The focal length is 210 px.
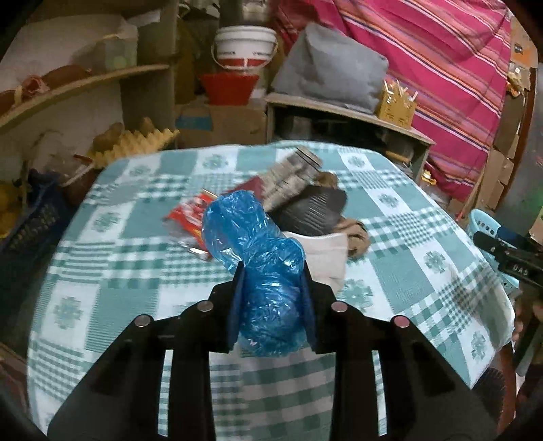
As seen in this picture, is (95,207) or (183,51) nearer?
(95,207)

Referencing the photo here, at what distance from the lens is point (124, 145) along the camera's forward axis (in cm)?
56.3

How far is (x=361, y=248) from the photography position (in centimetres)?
21.9

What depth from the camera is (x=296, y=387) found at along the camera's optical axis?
124mm

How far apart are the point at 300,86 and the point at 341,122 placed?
260 mm

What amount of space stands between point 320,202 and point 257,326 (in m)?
0.171

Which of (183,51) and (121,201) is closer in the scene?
(121,201)

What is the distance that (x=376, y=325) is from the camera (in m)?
0.065

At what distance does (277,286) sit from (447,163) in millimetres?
1620

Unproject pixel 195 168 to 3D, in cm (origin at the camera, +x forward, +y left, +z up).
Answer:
(36.9, 14.3, 8.9)

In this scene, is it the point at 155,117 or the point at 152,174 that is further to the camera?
the point at 155,117

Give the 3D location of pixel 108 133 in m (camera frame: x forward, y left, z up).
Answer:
(0.515, 0.563, 0.286)

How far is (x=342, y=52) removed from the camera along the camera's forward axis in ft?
2.067

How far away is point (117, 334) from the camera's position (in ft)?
0.434

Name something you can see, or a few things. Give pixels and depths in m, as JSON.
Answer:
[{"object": "green checked tablecloth", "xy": [135, 265], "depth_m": 0.197}, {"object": "printed paper roll", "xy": [295, 173], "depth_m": 0.234}, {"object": "white wad", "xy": [325, 254], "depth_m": 0.207}, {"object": "black crumpled bag", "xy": [312, 210], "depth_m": 0.225}, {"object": "red wrapper", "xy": [186, 217], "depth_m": 0.227}, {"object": "crumpled blue plastic bag", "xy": [257, 244], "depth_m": 0.129}]

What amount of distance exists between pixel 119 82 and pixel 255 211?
90.2cm

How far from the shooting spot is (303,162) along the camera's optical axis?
0.780ft

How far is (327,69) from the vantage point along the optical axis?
0.692m
